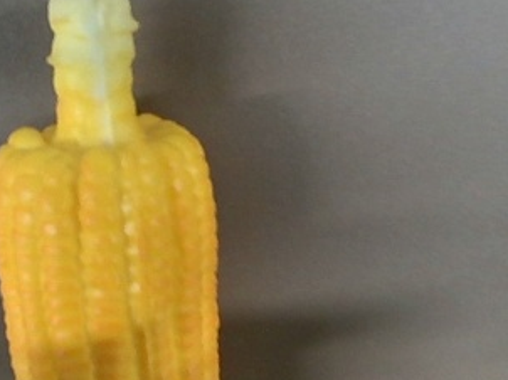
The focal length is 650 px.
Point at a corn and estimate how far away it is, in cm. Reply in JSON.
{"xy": [101, 209], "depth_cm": 12.7}
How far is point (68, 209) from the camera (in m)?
0.127
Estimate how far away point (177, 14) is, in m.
0.151
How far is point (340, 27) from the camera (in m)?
0.151
